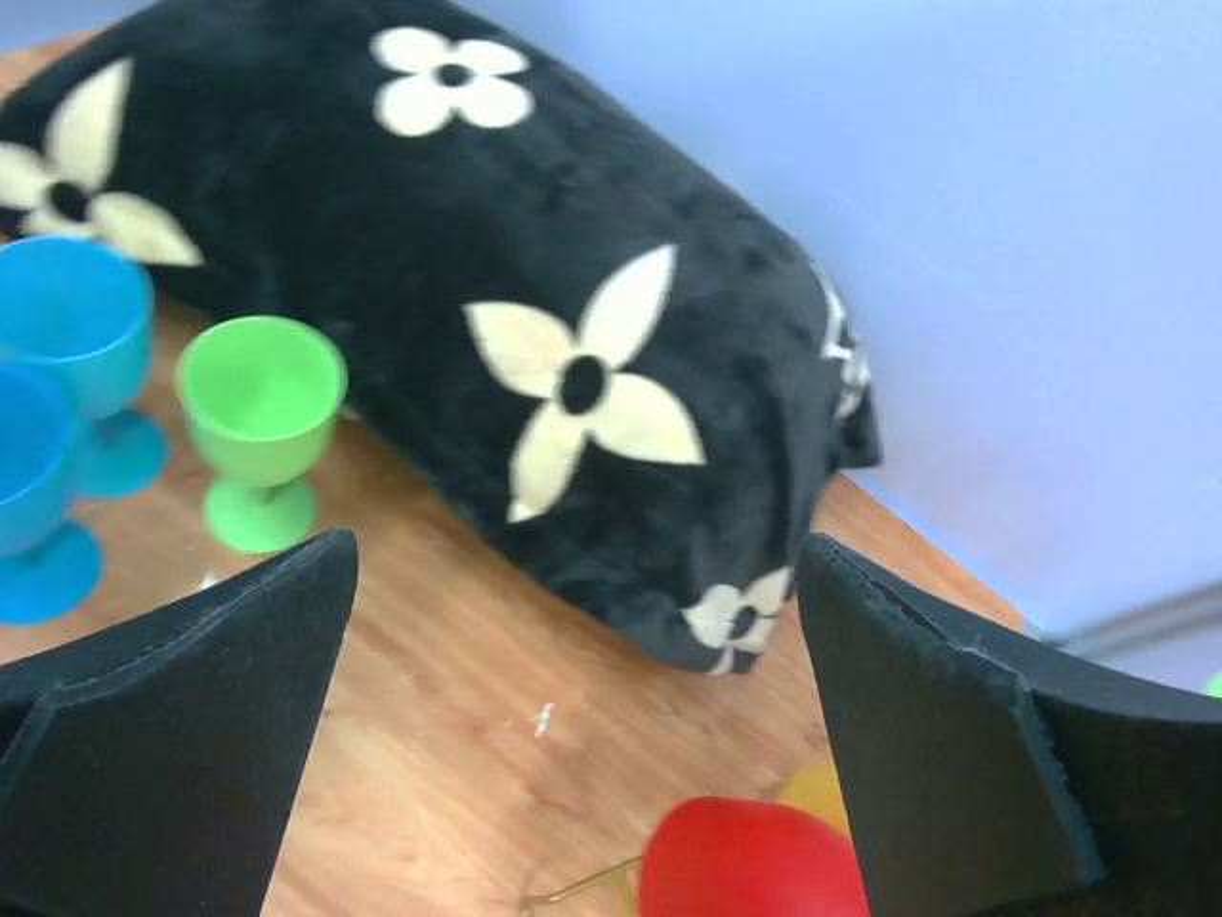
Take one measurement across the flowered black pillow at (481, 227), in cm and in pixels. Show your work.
Physical span ≈ 28.4 cm
Edges: (359, 413), (579, 78)
Span in the image = sqrt((579 - 359)^2 + (413 - 78)^2) = 401 px
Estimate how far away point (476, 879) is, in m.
0.474
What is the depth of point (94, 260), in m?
0.419
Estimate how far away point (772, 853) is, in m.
0.292
